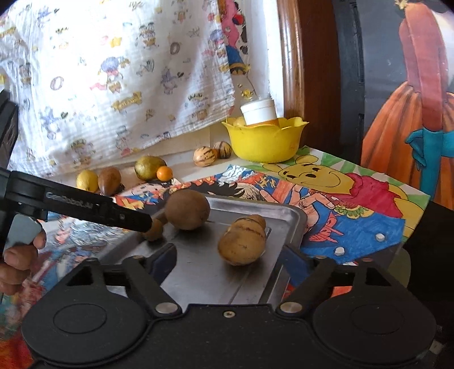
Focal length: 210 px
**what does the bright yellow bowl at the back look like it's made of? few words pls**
Probably plastic

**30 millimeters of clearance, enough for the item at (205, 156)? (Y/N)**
N

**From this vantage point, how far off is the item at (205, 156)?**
~491 millimeters

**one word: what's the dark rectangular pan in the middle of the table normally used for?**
Baking

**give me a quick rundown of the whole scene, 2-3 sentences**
A dark metal pan with a few brownish round fruits in it sits on a table with a colorful printed cover. More fruits and a yellow bowl holding a white container are behind it, in front of a pale patterned cloth or curtain. Black gripper parts show along the bottom, and another black device comes in from the left.

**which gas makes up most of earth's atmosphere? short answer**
Nitrogen

